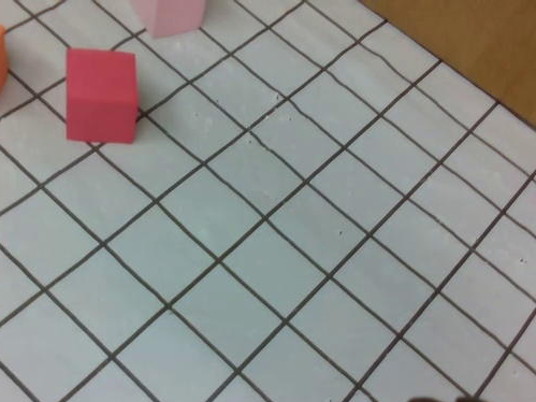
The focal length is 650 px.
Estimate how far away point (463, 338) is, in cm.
35.8
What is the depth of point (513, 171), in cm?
42.4
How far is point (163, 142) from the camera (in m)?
0.383
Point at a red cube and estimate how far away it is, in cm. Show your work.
Pixel: (103, 96)
Opposite edges: (102, 49), (102, 143)
Span in the image = 143 - 49 = 94 px
Physical span: about 5.0 cm
Depth = focal length * physical span / span in the image = 650 * 5.0 / 94 = 34.6 cm
